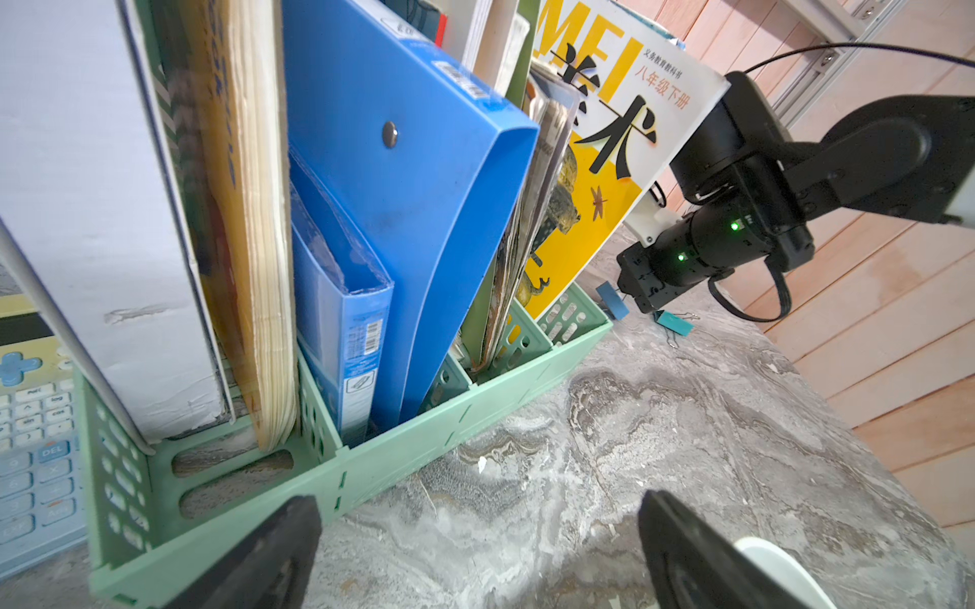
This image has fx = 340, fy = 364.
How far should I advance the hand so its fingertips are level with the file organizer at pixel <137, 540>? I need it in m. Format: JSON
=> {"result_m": 0.026}
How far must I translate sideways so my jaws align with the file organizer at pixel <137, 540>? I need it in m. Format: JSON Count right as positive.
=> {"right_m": -0.146}
